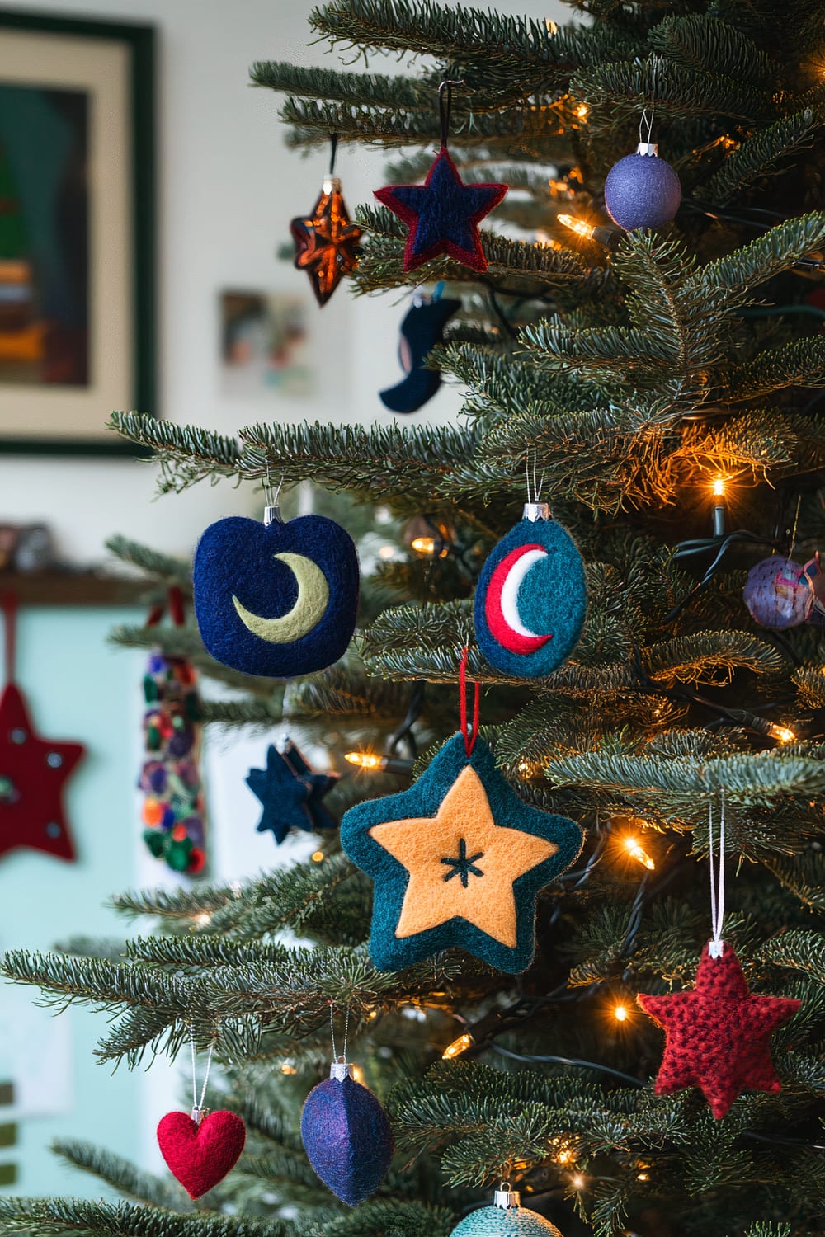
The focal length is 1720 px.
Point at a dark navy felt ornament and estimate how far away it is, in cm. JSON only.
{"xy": [458, 863], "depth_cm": 67.6}
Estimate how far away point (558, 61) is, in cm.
75.1
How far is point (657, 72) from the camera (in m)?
0.708
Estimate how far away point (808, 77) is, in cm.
76.4
